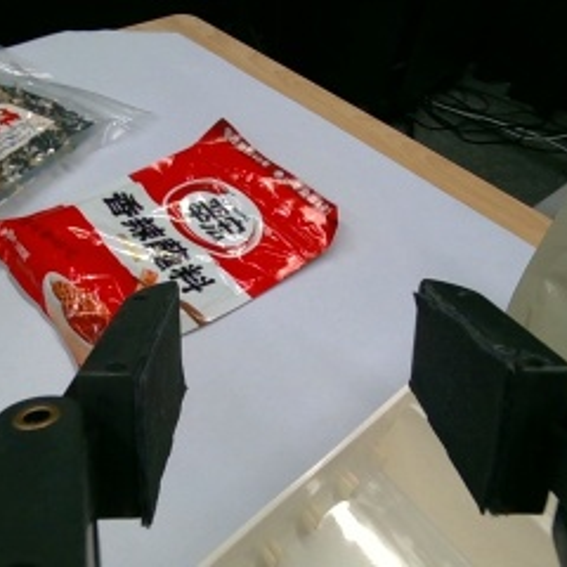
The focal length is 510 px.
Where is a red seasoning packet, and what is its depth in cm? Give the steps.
Position in the image: (211, 223)
Opposite edges: (34, 297), (304, 184)
Apparent size = √((304 - 34)² + (297 - 184)²) = 293 px
True size ≈ 21.3 cm
Depth = focal length · true size / apparent size = 510 · 21.3 / 293 = 37.1 cm
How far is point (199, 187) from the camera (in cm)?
40.4
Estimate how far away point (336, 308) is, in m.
0.34
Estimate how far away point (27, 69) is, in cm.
50.5
